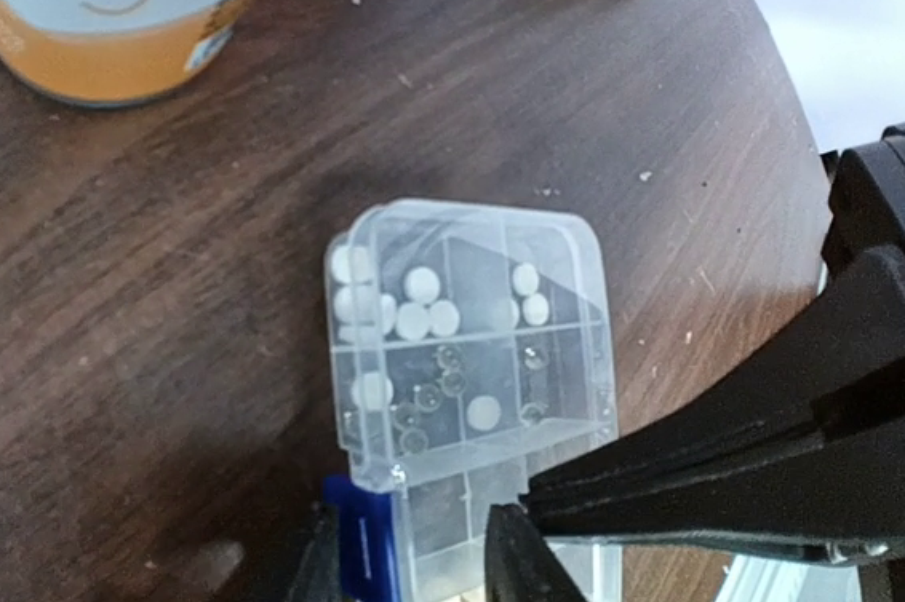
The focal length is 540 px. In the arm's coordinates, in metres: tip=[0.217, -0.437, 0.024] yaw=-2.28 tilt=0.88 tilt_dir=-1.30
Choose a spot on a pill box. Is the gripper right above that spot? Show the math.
Pill box: at (498, 401)
Going straight down, the gripper lands at: (413, 529)
Gap right in the image ~ 0.030 m
Gap up in the image ~ 0.025 m
Image right, in the arm's axes = (cos(yaw), sin(yaw)) = (cos(-2.28), sin(-2.28)) = (-0.651, -0.759)
Image up, in the arm's axes = (-sin(yaw), cos(yaw)) = (0.759, -0.651)
Move = gap right * image right + gap up * image up = 0.030 * (-0.651, -0.759) + 0.025 * (0.759, -0.651) = (-0.001, -0.039) m
New position = tip + move = (0.217, -0.437) + (-0.001, -0.039) = (0.216, -0.476) m
Distance to move = sqrt((-0.001)**2 + (-0.039)**2) = 0.039 m
Lined up (within 0.02 m)? 0.039 >= 0.02, so no
